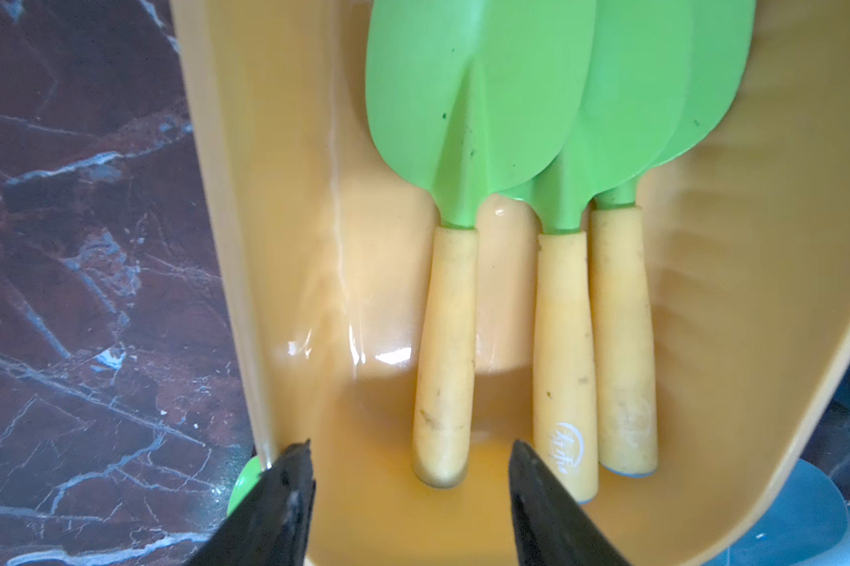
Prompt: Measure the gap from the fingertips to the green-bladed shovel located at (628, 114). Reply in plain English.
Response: The Euclidean distance from the gripper fingertips to the green-bladed shovel located at (628, 114) is 12.4 centimeters.

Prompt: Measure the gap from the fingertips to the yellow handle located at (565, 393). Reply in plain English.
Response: The Euclidean distance from the gripper fingertips to the yellow handle located at (565, 393) is 7.0 centimeters.

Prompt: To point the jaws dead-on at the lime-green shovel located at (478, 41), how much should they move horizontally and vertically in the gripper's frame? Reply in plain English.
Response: In the gripper's own frame, pointing the fingers straight at the lime-green shovel located at (478, 41) calls for a shift of 2.1 centimeters to the right and 10.0 centimeters up.

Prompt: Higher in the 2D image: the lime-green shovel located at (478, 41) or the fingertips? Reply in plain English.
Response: The lime-green shovel located at (478, 41) is higher in the 2D image.

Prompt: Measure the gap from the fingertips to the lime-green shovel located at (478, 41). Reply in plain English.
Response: The Euclidean distance from the gripper fingertips to the lime-green shovel located at (478, 41) is 11.6 centimeters.

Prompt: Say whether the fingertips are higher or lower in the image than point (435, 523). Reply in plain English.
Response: In the image, the fingertips appear higher than point (435, 523).

